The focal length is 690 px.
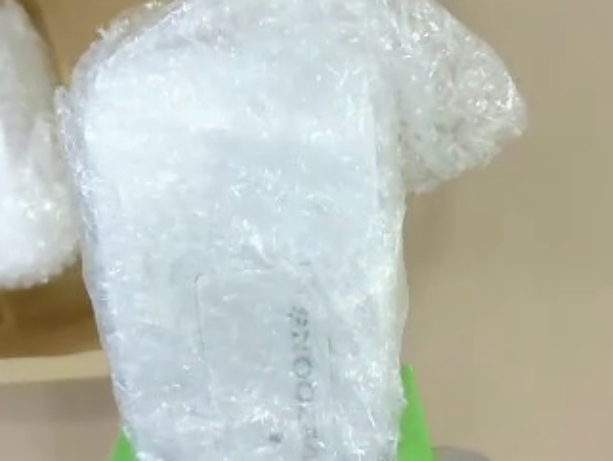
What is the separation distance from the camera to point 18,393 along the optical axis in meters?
0.445

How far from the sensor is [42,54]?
1.166 feet

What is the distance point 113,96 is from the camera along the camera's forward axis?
0.103 m

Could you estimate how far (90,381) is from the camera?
1.447ft

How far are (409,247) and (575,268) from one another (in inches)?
4.27

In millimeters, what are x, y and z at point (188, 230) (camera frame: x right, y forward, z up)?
(-18, 106, 0)

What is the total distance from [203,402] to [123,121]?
4.8 centimetres

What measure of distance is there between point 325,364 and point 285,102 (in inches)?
1.69

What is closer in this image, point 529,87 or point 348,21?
point 348,21

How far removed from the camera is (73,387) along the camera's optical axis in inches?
17.43

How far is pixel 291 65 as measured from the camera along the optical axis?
10.2cm

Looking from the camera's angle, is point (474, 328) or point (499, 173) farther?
point (474, 328)

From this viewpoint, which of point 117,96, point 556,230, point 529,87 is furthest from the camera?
point 556,230

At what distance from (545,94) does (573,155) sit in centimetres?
4.1

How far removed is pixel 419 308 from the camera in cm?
42.2

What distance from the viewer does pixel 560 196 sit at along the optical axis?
0.399m

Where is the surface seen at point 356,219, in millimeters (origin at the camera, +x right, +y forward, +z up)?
(8, 106, 2)

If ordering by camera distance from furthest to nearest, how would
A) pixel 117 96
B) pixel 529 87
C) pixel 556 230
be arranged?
pixel 556 230
pixel 529 87
pixel 117 96

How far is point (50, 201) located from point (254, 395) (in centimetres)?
24.9

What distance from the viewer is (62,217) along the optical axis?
1.095 feet

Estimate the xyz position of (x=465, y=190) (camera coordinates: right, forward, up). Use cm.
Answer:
(9.3, 39.8, 2.3)

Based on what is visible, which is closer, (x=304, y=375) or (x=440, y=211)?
(x=304, y=375)
